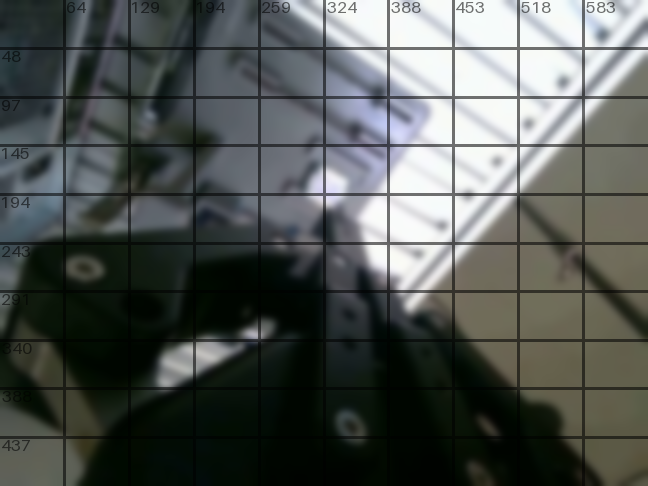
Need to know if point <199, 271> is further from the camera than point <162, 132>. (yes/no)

no

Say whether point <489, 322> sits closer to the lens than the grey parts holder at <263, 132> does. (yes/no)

no

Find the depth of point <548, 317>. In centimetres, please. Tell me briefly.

Approximately 154.4 cm.

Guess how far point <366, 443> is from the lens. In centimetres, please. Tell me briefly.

Approximately 6.0 cm.

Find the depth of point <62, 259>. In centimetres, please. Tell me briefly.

Estimated at 6.9 cm.

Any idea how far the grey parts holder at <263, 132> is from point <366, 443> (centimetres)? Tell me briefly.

Looks like 32.2 cm.

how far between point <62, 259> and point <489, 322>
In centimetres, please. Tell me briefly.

167.5 cm

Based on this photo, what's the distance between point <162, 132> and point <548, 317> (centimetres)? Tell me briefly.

Looks like 161.4 cm.

